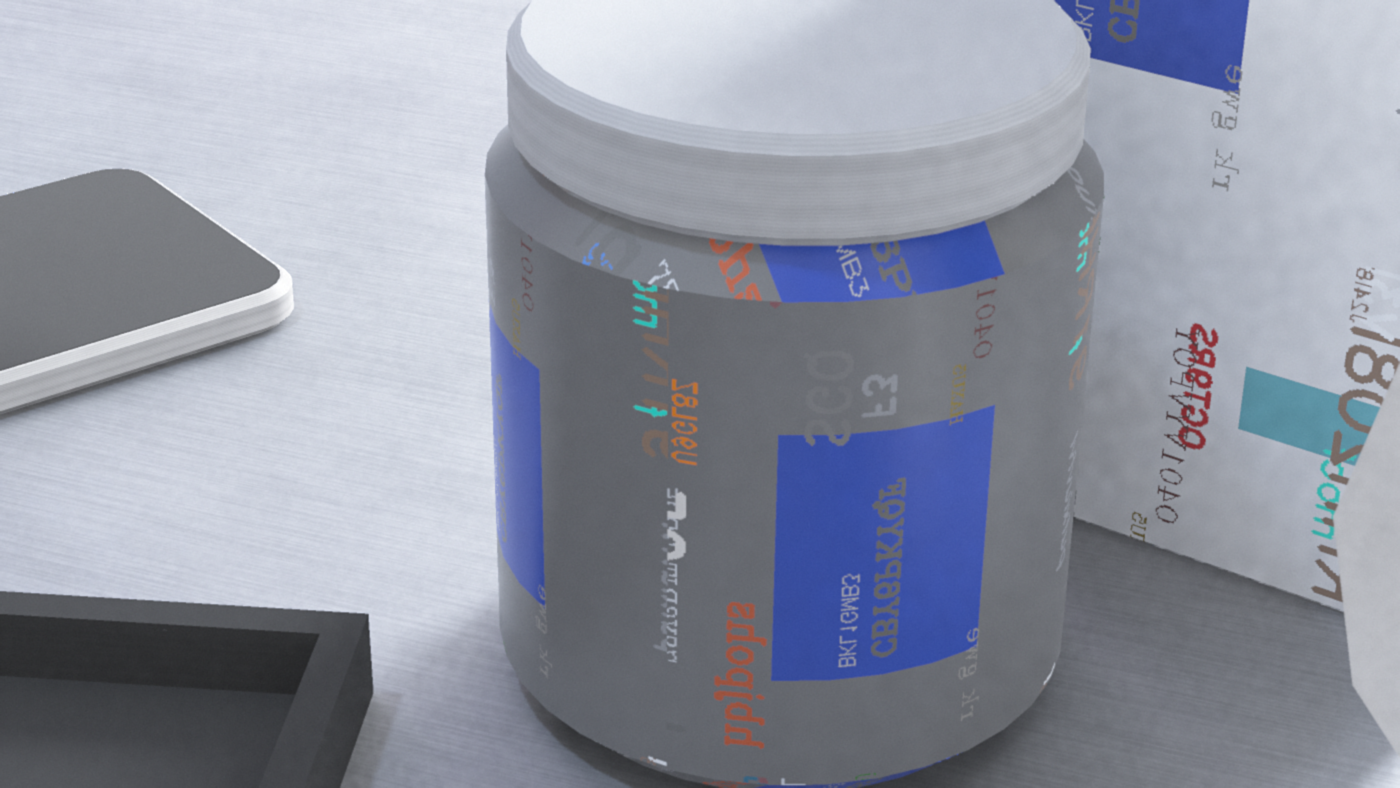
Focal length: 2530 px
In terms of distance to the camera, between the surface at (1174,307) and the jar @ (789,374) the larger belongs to the surface at (1174,307).
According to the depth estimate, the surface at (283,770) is 334 millimetres from the camera.
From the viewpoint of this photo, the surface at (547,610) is 352 millimetres away.
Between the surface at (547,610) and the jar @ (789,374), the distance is 59 millimetres.
